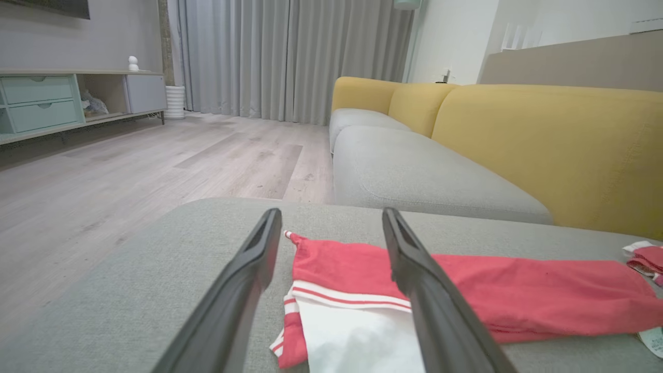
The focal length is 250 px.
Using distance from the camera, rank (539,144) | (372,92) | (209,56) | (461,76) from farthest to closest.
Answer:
(209,56)
(372,92)
(461,76)
(539,144)

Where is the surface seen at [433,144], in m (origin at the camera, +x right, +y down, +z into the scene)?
(0.506, -0.261, 1.250)

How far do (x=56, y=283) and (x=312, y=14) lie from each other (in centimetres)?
361.2

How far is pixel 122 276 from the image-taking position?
0.878ft

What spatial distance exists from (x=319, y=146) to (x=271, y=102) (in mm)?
1554

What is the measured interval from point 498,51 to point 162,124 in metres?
3.032

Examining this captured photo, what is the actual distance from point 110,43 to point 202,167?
1.743m

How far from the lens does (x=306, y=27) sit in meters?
3.212

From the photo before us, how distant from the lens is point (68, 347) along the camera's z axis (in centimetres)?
19.1

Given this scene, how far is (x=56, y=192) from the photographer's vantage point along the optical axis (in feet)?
3.611

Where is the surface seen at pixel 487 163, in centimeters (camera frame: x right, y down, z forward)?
(65.2, -14.2, 104.6)

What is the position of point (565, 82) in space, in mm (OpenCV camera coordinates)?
(1014, -500, 1044)

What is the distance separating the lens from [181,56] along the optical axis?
3.258 metres

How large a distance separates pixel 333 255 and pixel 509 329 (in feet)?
0.583

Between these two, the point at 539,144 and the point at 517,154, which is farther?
the point at 517,154

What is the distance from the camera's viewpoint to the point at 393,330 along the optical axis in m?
0.211

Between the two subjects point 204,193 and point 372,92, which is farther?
point 372,92

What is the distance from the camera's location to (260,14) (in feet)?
10.264

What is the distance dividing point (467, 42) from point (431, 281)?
7.750 ft

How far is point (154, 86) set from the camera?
2303 mm

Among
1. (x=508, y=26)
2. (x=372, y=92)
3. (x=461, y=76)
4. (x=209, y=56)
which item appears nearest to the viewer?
(x=508, y=26)

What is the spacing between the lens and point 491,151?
1.032m

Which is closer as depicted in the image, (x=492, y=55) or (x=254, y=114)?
(x=492, y=55)
